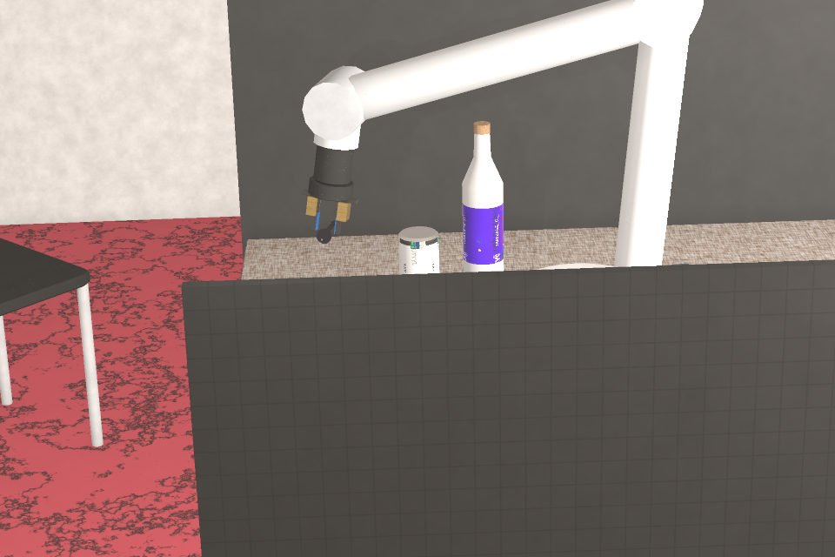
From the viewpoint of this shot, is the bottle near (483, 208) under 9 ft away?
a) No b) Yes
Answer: a)
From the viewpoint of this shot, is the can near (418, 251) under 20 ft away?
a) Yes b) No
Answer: a)
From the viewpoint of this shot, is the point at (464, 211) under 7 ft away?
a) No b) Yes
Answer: a)
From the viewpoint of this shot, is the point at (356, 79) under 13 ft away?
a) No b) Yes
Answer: b)
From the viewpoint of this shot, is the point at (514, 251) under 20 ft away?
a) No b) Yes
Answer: b)
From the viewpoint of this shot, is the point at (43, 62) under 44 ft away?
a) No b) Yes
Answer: b)
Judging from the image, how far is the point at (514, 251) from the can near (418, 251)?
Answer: 1 ft
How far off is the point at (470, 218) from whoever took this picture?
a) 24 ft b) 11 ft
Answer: b)
